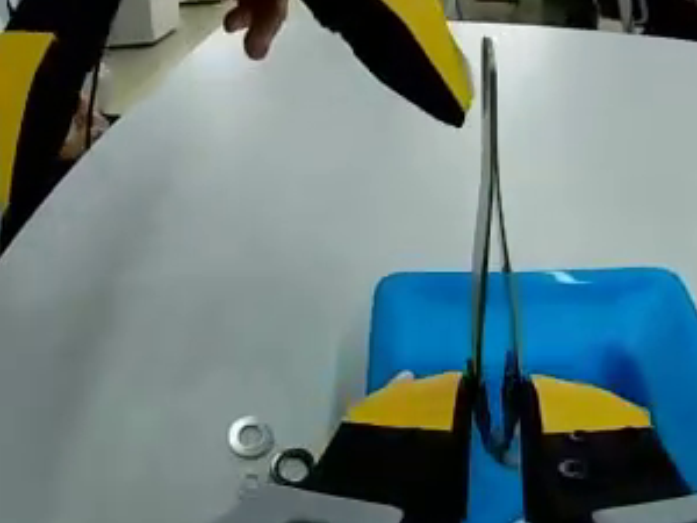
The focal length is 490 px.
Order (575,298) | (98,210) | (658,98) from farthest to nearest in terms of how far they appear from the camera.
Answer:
(658,98)
(98,210)
(575,298)

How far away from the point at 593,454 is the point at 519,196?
0.822 feet

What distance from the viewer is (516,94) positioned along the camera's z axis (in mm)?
416

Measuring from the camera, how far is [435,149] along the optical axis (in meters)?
0.351

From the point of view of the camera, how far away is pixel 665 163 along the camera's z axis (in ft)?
1.022

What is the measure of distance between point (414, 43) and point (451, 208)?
0.178 m

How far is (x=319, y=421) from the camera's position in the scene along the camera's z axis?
0.203m

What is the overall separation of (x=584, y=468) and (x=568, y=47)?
576 millimetres

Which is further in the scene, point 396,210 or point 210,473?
point 396,210

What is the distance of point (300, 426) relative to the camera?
7.94 inches

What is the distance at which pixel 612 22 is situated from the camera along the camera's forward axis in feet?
5.895

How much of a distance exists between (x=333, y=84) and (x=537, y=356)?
1.121ft

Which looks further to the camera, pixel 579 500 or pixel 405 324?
pixel 405 324

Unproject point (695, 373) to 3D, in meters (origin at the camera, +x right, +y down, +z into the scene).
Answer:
(0.121, 0.048, 0.144)

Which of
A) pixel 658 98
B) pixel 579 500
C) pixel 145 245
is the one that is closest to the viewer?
pixel 579 500

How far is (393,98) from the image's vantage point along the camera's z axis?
421 millimetres

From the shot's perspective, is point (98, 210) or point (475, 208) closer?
point (475, 208)

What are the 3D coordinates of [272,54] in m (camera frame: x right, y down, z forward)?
(-0.097, -0.228, 0.528)

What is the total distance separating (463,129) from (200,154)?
211mm

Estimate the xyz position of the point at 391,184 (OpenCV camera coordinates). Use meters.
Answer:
(0.028, -0.051, 0.323)

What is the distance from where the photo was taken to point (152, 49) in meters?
2.886

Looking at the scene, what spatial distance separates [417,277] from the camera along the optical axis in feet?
0.608

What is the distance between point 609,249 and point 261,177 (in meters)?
0.234
